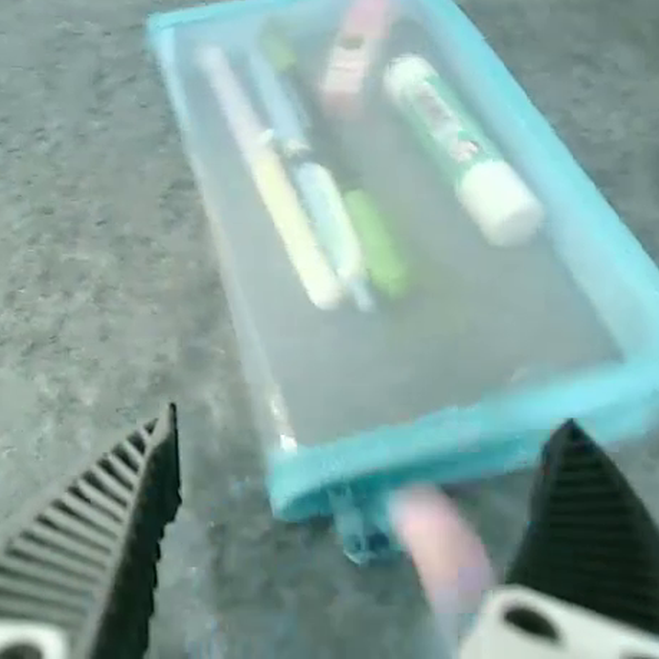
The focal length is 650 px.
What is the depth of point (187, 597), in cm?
17.2
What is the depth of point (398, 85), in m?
0.238
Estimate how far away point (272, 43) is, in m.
0.260
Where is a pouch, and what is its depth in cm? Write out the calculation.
Position in the image: (438, 343)
Opposite edges: (227, 297), (603, 199)
Apparent size = √((603 - 227)² + (297 - 199)²) = 389 px
Real size ≈ 11.7 cm
Distance = focal length × real size / apparent size = 650 × 11.7 / 389 = 19.6 cm
